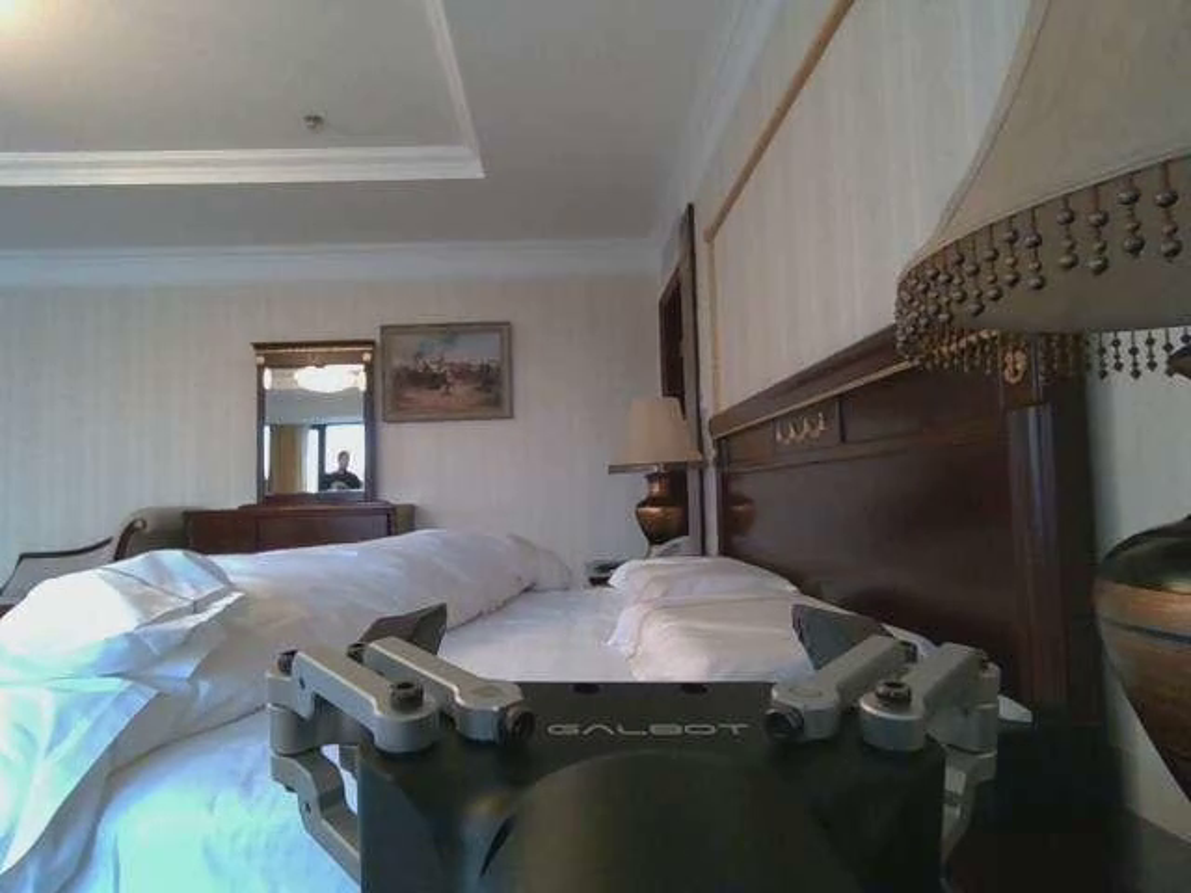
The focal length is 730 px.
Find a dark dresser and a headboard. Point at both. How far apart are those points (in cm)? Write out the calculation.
Dark dresser: at (250, 529), depth ≈ 390.4 cm
Headboard: at (920, 497), depth ≈ 122.1 cm
Offset across the image ≈ 239.3 cm
Depth offset = 390.4 - 122.1 = 268.3 cm
Straight-line distance = sqrt(offset across the image^2 + depth offset^2) = sqrt(239.3^2 + 268.3^2) = 359.5 cm
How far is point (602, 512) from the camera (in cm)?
443.6
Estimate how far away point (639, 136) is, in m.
3.241
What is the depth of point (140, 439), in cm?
437.5
